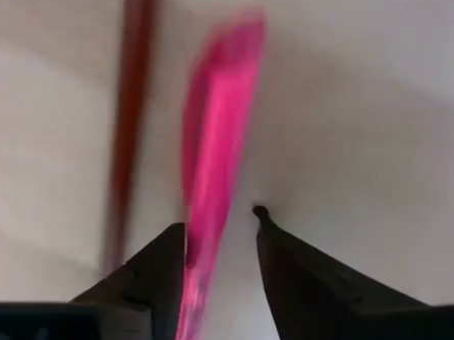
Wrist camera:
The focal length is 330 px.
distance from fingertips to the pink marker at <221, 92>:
4.8 centimetres
